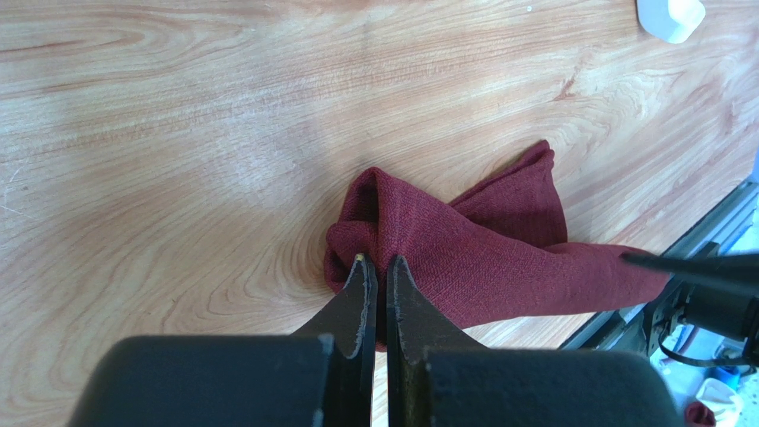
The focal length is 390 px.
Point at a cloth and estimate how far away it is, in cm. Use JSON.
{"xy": [481, 249], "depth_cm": 17.7}
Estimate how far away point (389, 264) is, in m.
0.13
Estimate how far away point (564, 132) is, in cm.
24.7
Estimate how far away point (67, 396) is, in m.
0.12
